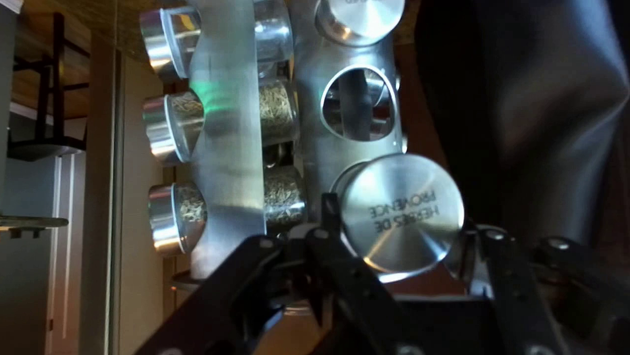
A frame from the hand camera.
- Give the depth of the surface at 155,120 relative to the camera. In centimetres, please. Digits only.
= 19.5
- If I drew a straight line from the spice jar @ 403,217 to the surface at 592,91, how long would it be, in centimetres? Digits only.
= 16.0
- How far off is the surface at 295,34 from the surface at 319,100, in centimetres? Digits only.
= 4.5
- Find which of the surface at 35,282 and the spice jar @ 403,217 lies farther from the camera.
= surface at 35,282
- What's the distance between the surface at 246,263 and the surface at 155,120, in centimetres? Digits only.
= 12.2
